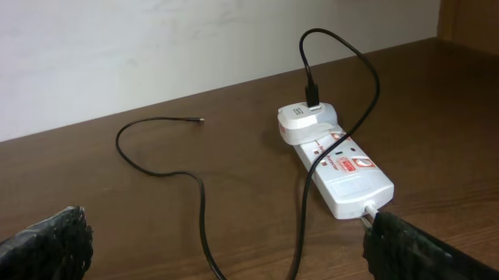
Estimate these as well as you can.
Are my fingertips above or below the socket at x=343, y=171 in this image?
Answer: Below.
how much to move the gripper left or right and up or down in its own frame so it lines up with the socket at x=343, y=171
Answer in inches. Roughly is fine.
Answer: Right 5 inches, then down 4 inches.
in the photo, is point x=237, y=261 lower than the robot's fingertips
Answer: Yes.
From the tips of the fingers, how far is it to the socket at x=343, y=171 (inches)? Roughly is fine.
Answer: Approx. 10 inches.
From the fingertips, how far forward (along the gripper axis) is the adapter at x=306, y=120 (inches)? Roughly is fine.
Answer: Approx. 10 inches.
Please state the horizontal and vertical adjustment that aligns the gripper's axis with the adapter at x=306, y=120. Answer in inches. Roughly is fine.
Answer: Right 4 inches, then down 3 inches.
